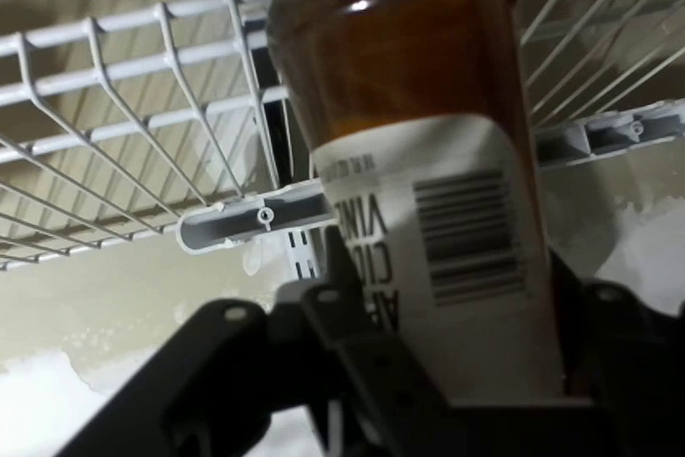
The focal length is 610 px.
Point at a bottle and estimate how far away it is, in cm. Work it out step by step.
Location: (391, 29)
Endpoints: (321, 180), (533, 155)
Size in the image = √((533 − 321)² + (180 − 155)²) = 213 px
Real size ≈ 4.8 cm
Distance from the camera = focal length × real size / size in the image = 610 × 4.8 / 213 = 13.7 cm
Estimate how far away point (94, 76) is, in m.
0.217
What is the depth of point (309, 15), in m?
0.134
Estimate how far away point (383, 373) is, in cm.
9.3
